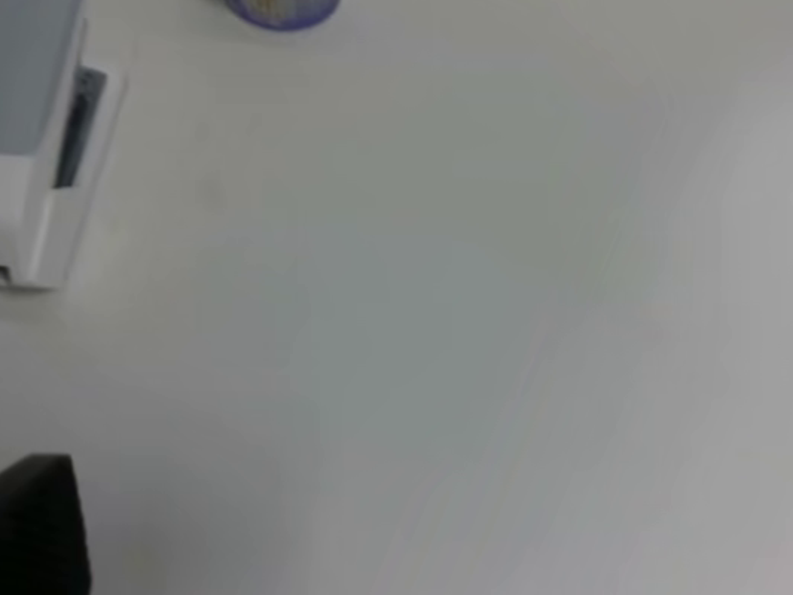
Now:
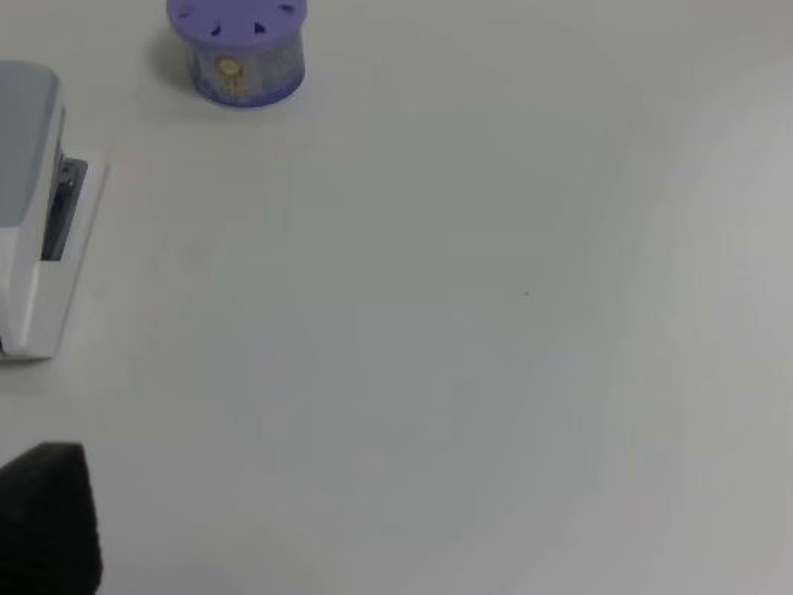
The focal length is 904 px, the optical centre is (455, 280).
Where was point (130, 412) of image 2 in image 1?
[135, 353]
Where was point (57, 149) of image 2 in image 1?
[76, 67]
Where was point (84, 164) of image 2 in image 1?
[103, 76]
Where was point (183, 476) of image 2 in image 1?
[184, 427]
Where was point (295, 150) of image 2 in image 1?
[325, 83]
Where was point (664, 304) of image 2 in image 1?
[688, 294]
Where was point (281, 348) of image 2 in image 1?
[293, 301]
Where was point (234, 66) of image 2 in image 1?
out of view
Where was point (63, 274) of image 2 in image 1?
[75, 200]
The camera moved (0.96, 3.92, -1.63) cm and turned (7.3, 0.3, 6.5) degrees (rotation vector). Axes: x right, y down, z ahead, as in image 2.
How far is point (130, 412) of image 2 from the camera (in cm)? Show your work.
Same point in image 1: (135, 353)
Lens distortion: small
Without the rotation = (135, 353) rotated by (-7.3, -0.3, -6.5) degrees = (140, 508)
Parallax in y = 508 - 412 = 96 px
Pixels from centre = 508 - 280 = 228 px
Depth = (focal length * move down - pixels from centre * move ahead) / parallax = (904 * 3.92 - 228 * (-1.63)) / 96 = (3543.68 - (-371.64)) / 96 = 3915.32 / 96 = 40.8 cm
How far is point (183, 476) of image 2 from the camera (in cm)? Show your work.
Same point in image 1: (184, 427)
Lens distortion: small
Without the rotation = (184, 427) rotated by (-7.3, -0.3, -6.5) degrees = (196, 580)
Parallax in y = 580 - 476 = 104 px
Pixels from centre = 580 - 280 = 300 px
Depth = (focal length * move down - pixels from centre * move ahead) / parallax = (904 * 3.92 - 300 * (-1.63)) / 104 = (3543.68 - (-489)) / 104 = 4032.68 / 104 = 38.8 cm
